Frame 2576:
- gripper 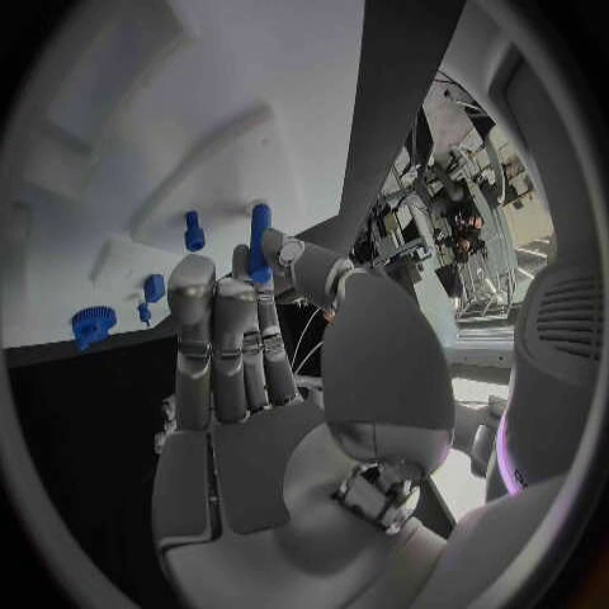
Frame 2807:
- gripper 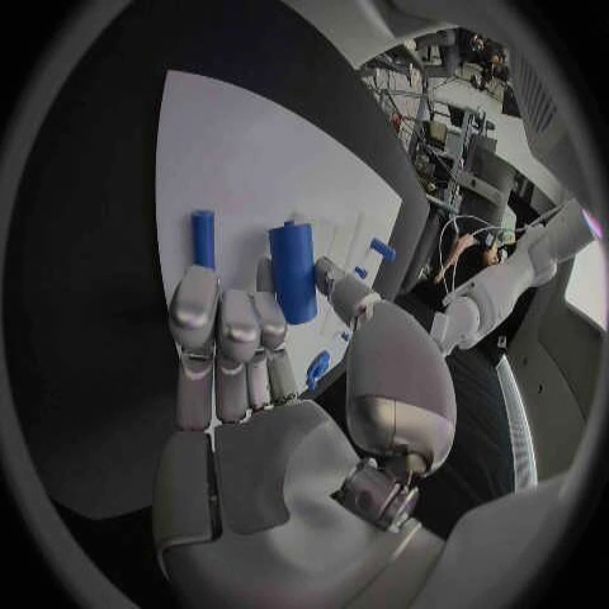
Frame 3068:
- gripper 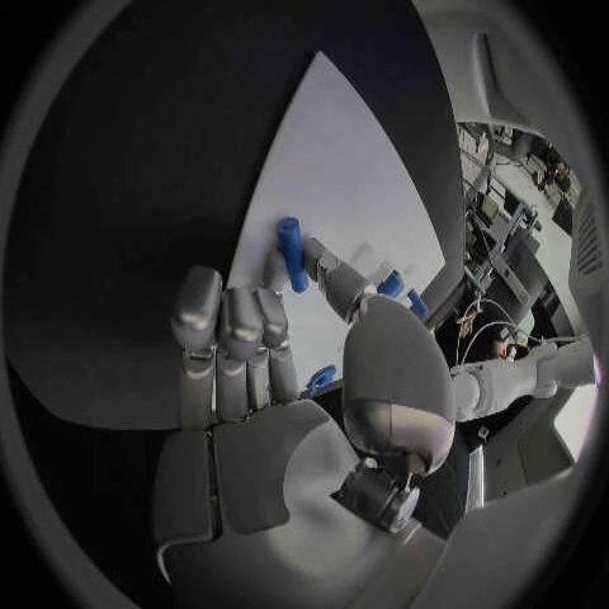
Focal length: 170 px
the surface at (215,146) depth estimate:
2.7 in.
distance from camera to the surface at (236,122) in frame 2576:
2.5 in.
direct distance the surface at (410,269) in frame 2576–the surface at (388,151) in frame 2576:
54.7 in.
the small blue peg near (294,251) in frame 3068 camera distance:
4.5 in.
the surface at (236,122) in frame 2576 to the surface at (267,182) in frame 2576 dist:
2.0 in.
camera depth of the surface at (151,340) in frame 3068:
5.1 in.
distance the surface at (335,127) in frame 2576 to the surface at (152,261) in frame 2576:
6.7 in.
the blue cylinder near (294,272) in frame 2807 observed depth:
5.0 in.
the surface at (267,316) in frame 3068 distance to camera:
3.2 in.
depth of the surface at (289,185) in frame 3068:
3.8 in.
